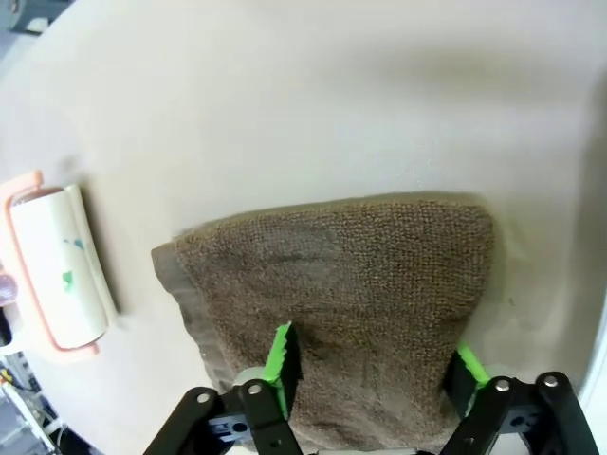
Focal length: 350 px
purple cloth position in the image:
can't see any purple cloth
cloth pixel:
(x=350, y=274)
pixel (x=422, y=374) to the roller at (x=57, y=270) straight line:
21 cm
